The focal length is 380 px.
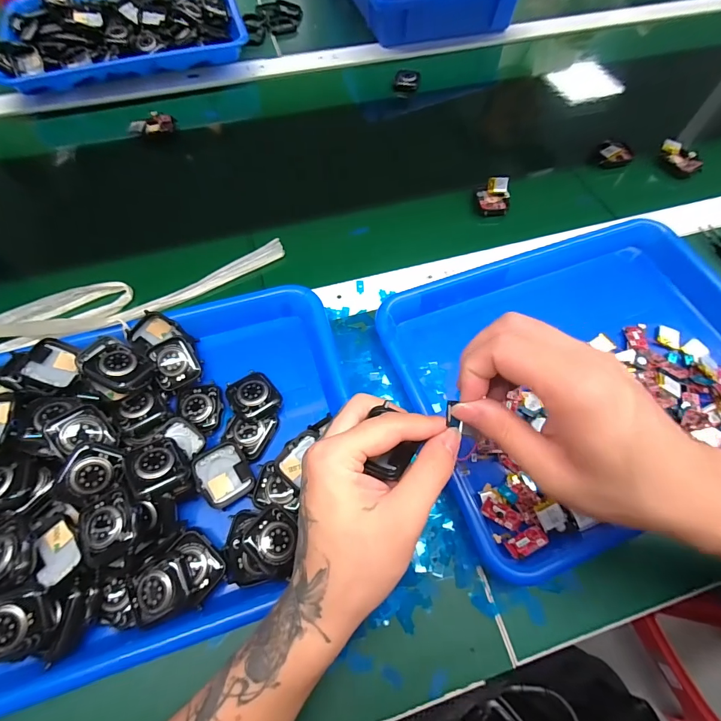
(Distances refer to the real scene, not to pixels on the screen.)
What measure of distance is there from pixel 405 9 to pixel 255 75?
0.788ft

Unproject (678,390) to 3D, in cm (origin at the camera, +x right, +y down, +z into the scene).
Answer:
(27.1, 2.5, 32.1)

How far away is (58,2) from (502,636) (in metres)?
0.915

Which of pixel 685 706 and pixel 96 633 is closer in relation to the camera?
pixel 96 633

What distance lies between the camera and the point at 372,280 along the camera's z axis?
394mm

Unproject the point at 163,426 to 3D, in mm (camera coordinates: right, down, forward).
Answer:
(-154, 51, 294)

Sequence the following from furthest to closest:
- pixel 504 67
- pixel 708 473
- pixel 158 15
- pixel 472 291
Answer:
1. pixel 504 67
2. pixel 158 15
3. pixel 472 291
4. pixel 708 473

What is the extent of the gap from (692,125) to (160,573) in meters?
1.337

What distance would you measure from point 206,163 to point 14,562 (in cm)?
124.7

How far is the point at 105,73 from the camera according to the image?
0.488m

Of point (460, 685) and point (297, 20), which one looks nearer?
point (460, 685)

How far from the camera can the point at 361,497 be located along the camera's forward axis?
190mm

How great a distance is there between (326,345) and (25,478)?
0.239 m

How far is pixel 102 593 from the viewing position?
25.5cm

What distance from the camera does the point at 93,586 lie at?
9.95 inches

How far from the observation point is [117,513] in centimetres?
25.0

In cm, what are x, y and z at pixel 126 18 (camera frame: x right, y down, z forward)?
(-31.9, -46.4, 51.1)

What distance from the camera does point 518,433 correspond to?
0.197m

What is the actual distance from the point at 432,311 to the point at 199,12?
1.869 feet

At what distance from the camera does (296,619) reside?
184mm

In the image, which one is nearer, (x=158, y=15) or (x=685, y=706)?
(x=158, y=15)

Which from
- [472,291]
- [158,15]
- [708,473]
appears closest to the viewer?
[708,473]

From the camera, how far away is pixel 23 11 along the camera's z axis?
52.3 centimetres
